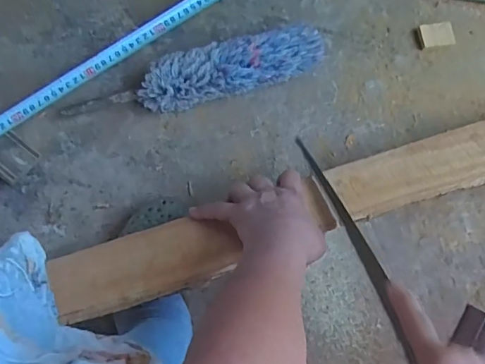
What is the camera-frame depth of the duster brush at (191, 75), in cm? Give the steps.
Edge pixels: (61, 114), (322, 38)
Real size across the view ≈ 33.4 cm
Size in the image = √((322 − 61)² + (114 − 38)²) = 272 px
Focal length ≈ 470 px
Distance = focal length × real size / size in the image = 470 × 33.4 / 272 = 57.7 cm
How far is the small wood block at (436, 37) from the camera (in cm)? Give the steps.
Edge pixels: (418, 37), (453, 32)
Real size across the view ≈ 4.6 cm
Size in the image = √((453 − 418)² + (37 − 32)²) = 35 px
Distance = focal length × real size / size in the image = 470 × 4.6 / 35 = 61.8 cm
